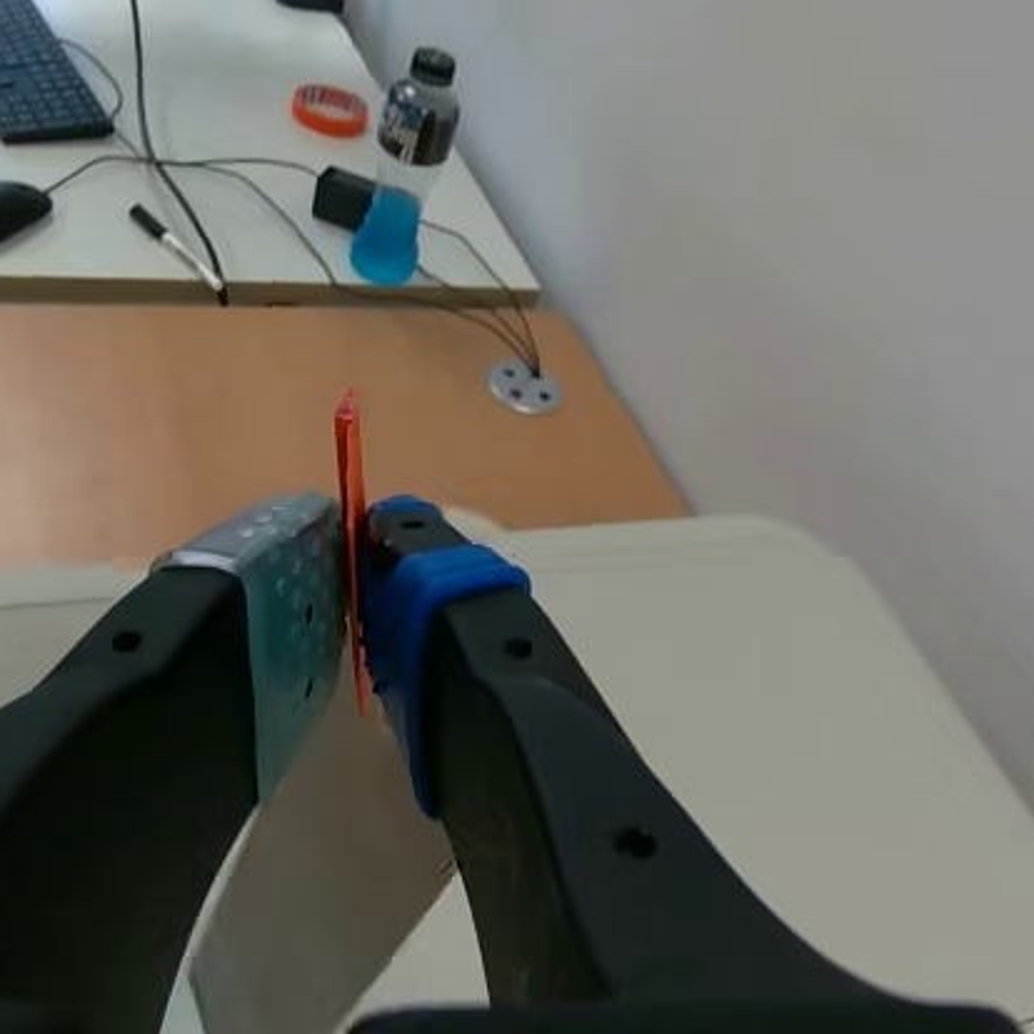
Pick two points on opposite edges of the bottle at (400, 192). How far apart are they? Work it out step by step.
True size ≈ 22.6 cm
Opposite edges: (378, 284), (436, 51)
Size in the image = √((436 − 378)² + (284 − 51)²) = 240 px
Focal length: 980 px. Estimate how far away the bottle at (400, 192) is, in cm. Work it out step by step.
Depth = focal length × true size / size in the image = 980 × 22.6 / 240 = 92.3 cm
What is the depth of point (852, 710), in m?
0.48
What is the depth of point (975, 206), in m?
0.62
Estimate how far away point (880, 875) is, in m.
0.42
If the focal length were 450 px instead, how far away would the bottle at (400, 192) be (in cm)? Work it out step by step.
Depth = focal length × true size / size in the image = 450 × 22.6 / 240 = 42.4 cm
